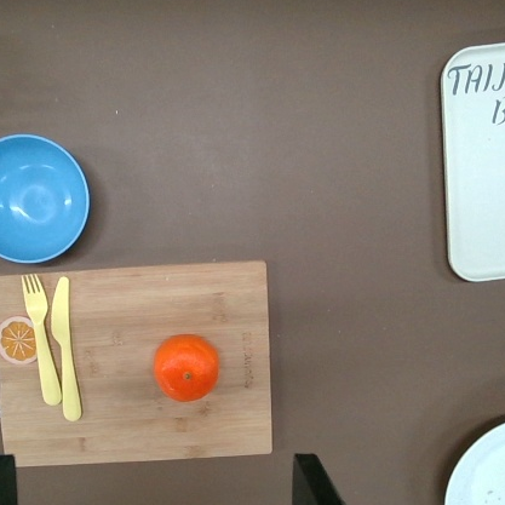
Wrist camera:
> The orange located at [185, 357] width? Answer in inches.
about 2.7 inches
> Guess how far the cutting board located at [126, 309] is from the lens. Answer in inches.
about 21.7 inches
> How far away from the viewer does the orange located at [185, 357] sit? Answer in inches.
about 19.8 inches
